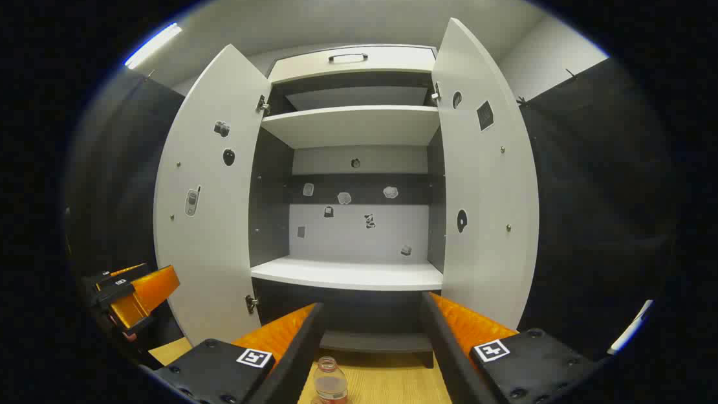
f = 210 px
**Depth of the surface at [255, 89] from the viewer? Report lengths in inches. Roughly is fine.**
Around 17 inches.

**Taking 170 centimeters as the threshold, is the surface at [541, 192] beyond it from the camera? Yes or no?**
No

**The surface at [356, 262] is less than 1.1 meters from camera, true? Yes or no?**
Yes

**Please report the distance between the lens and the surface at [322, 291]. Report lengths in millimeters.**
The camera is 737 millimeters from the surface at [322, 291].

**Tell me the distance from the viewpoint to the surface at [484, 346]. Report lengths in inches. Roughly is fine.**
Around 2 inches.

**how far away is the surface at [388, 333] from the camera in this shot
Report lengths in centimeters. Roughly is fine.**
I'd estimate 49 centimeters.

